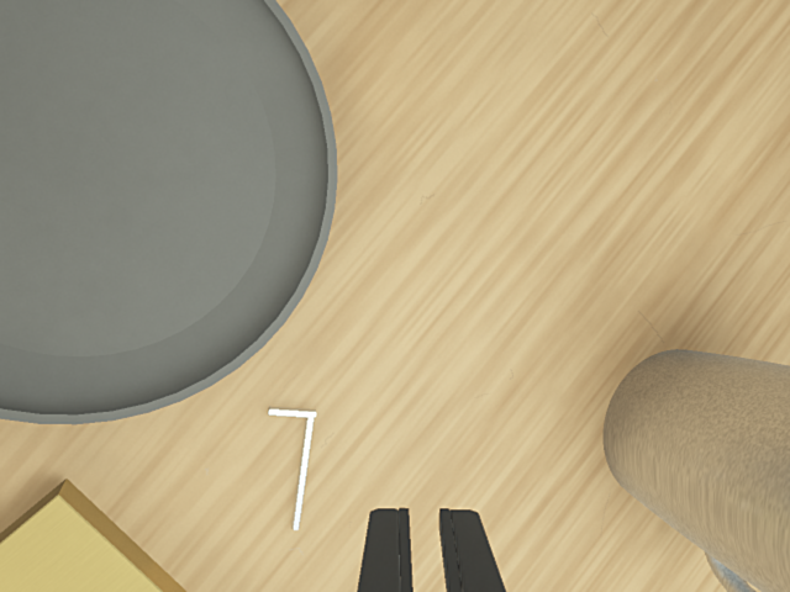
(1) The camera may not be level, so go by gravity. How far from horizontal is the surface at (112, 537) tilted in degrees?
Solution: 89
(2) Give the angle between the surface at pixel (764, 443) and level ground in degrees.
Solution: 89
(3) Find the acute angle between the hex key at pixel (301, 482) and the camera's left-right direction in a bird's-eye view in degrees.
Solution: 82
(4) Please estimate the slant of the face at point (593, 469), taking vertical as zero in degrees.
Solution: 90
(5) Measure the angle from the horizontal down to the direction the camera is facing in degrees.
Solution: 72
